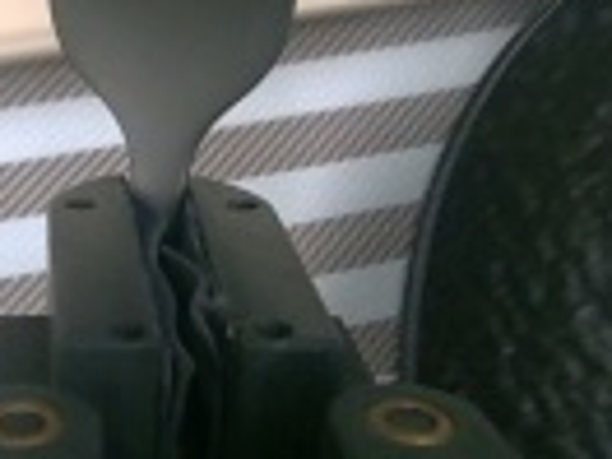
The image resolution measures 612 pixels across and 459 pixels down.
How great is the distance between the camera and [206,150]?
210 millimetres

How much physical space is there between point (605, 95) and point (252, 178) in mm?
73

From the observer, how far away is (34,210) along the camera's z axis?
194 millimetres

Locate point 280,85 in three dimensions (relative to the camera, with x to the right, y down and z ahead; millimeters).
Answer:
(-6, -30, 217)

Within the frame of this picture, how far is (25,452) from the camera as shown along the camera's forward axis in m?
0.06

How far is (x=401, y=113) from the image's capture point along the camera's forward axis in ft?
0.74

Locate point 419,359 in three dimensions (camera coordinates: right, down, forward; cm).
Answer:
(2.0, 2.4, 19.8)

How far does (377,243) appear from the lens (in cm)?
22.0

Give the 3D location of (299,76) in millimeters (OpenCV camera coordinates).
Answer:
(-2, -33, 219)

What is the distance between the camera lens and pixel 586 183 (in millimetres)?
223

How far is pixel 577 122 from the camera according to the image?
221 millimetres

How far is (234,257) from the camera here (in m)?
0.09

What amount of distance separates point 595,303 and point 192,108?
148 mm

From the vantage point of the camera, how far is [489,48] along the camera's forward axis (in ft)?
0.77
